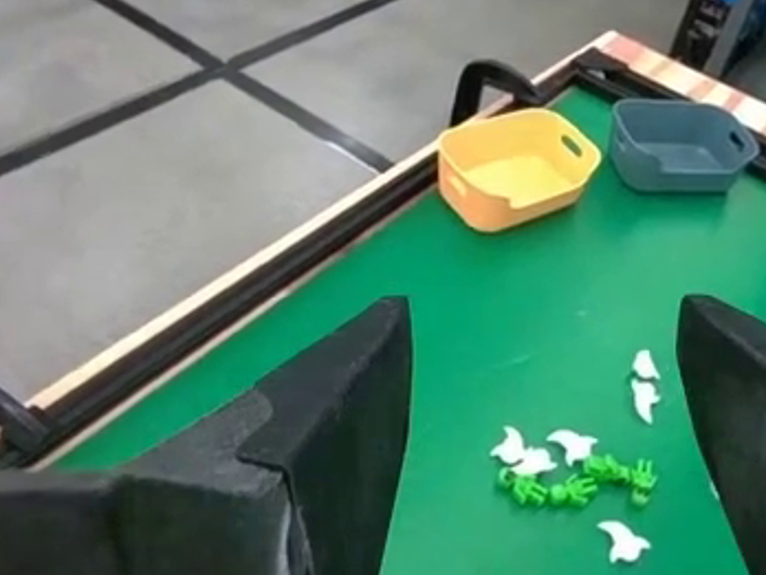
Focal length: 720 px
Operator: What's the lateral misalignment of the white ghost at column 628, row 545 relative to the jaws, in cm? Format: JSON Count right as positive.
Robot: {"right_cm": 9.0}
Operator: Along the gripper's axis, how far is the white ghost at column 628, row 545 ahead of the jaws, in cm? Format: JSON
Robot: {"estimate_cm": 28.3}
